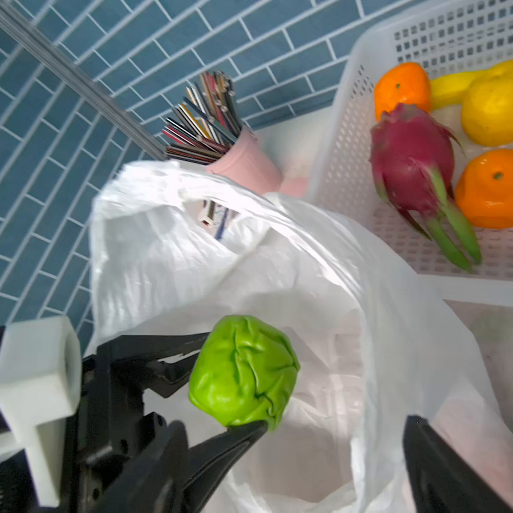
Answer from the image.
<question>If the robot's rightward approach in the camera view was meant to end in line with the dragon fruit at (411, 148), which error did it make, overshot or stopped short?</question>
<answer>stopped short</answer>
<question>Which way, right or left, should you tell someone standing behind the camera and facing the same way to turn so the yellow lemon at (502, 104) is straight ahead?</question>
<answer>right</answer>
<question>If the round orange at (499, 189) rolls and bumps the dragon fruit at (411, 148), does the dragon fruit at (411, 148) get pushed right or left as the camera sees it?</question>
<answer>left</answer>
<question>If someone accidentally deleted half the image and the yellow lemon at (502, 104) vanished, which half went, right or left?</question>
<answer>right</answer>
